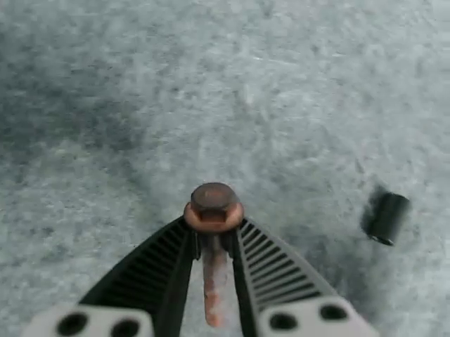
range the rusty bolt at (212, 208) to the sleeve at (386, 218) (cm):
15.8
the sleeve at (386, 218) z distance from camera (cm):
21.9
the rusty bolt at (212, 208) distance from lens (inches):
4.4
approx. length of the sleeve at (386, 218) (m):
0.036
